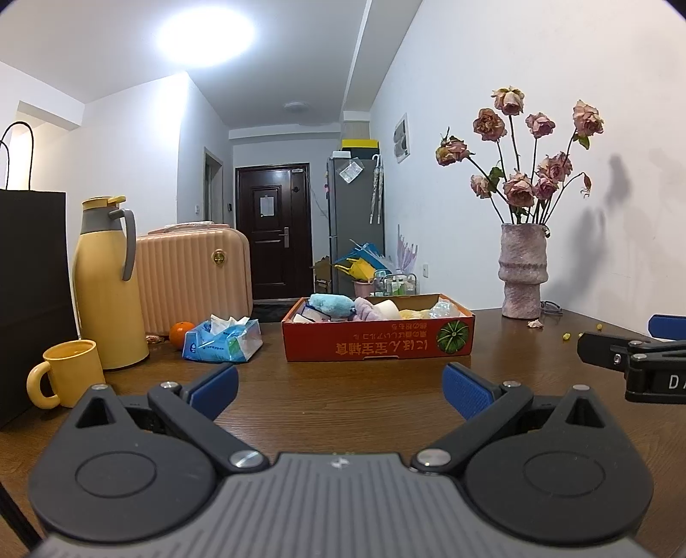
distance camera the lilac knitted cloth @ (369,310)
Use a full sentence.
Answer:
In camera coordinates, the lilac knitted cloth @ (369,310) has a depth of 56.8 centimetres.
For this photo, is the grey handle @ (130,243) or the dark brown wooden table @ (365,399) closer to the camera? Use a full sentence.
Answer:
Out of the grey handle @ (130,243) and the dark brown wooden table @ (365,399), closest to the camera is the dark brown wooden table.
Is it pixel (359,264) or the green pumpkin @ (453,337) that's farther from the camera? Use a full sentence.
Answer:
Between pixel (359,264) and the green pumpkin @ (453,337), the one lying at greater depth is pixel (359,264).
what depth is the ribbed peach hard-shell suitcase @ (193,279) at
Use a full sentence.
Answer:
In this image, the depth of the ribbed peach hard-shell suitcase @ (193,279) is roughly 64.0 centimetres.
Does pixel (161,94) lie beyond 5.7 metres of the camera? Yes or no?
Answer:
No
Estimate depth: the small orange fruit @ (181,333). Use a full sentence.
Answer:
The small orange fruit @ (181,333) lies at roughly 57.9 centimetres from the camera.
